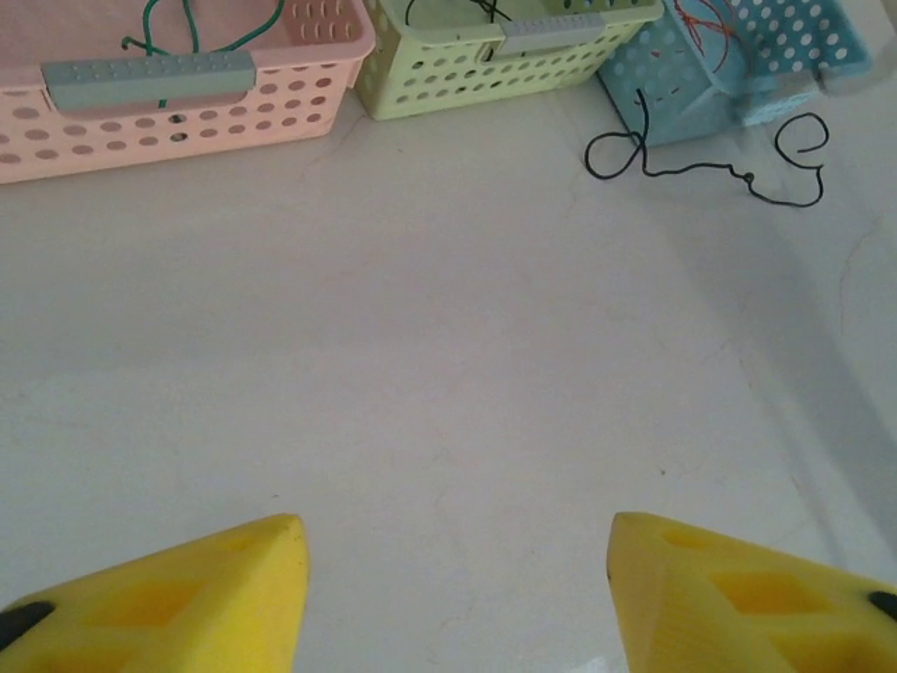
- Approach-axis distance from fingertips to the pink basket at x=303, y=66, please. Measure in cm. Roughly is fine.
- Around 22 cm to go.
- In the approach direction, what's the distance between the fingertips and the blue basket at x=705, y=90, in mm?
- Still 332 mm.
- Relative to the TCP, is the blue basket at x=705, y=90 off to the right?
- yes
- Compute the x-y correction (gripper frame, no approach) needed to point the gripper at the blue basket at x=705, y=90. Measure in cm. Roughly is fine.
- To center the blue basket at x=705, y=90 on the tool axis, the gripper moves 17 cm right and 6 cm up.
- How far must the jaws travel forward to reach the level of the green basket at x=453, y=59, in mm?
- 286 mm in the pointing direction.
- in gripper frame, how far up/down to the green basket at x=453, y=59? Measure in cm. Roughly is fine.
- The gripper should go 8 cm up.
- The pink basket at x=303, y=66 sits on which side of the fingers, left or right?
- I'd say left.
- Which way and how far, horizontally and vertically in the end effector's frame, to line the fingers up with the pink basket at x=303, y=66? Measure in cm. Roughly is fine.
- The gripper should go 7 cm left and 7 cm up.
